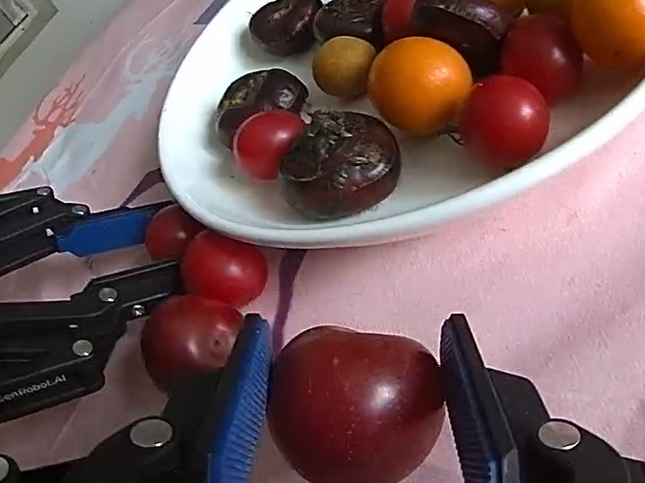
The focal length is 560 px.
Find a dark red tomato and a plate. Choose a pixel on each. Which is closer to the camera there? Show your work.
Dark red tomato: at (506, 114), depth ~ 16.1 cm
Plate: at (230, 53), depth ~ 30.1 cm
Comparison: 16.1 < 30.1
Closer to the camera: dark red tomato
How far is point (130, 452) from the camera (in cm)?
7.2
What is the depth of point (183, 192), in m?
0.210
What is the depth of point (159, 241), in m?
0.219
